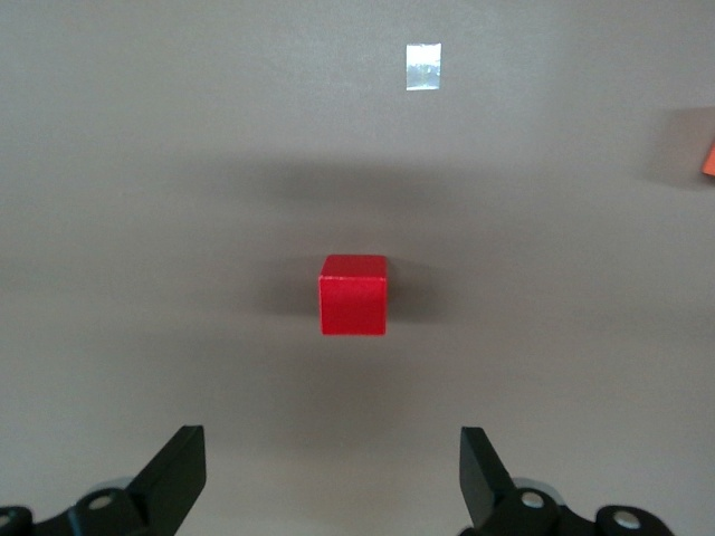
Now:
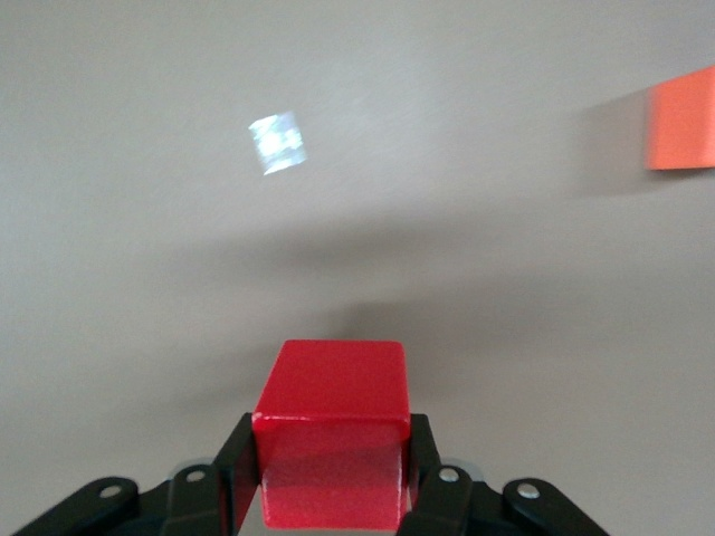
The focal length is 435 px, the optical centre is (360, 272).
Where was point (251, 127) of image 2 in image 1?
[407, 47]
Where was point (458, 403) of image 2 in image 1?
[491, 314]
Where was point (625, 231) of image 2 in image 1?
[664, 216]
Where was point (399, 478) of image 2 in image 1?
moved
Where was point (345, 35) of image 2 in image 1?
out of view
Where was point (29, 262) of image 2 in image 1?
[193, 109]
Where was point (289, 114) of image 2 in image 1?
[440, 46]
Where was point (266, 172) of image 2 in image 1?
[408, 88]
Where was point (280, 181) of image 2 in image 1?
[416, 99]
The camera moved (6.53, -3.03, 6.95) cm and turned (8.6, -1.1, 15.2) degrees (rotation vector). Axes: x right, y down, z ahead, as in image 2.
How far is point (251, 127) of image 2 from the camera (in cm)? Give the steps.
In image 1: (407, 47)
Lens distortion: small
Without the rotation = (407, 47) rotated by (-8.6, 1.1, -15.2) degrees = (363, 118)
Disparity in x = 363 - 251 = 112 px
Pixels from centre = 363 - 360 = 3 px
Depth = (focal length * move right - pixels from centre * move ahead) / disparity = (435 * 6.53 - 3 * 6.95) / 112 = (2840.55 - 20.85) / 112 = 2819.7 / 112 = 25.2 cm
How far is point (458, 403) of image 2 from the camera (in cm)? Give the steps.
In image 1: (491, 314)
Lens distortion: small
Without the rotation = (491, 314) rotated by (-8.6, 1.1, -15.2) degrees = (518, 343)
Disparity in x = 518 - 458 = 60 px
Pixels from centre = 518 - 360 = 158 px
Depth = (focal length * move right - pixels from centre * move ahead) / disparity = (435 * 6.53 - 158 * 6.95) / 60 = (2840.55 - 1098.1) / 60 = 1742.45 / 60 = 29.0 cm
